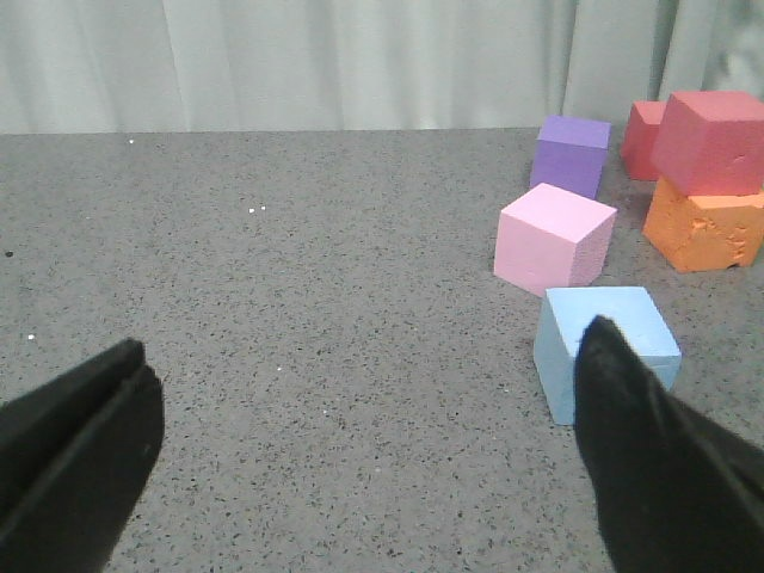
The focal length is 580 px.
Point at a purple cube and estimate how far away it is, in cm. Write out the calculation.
Location: (571, 148)
Edges: (537, 149), (605, 161)
Size in the image = sqrt((605 - 537)^2 + (161 - 149)^2) = 69 px
Actual size: about 6.0 cm
Depth = focal length * actual size / size in the image = 580 * 6.0 / 69 = 50.4 cm
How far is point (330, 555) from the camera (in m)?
0.288
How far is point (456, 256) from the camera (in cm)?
49.0
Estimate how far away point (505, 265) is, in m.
0.455
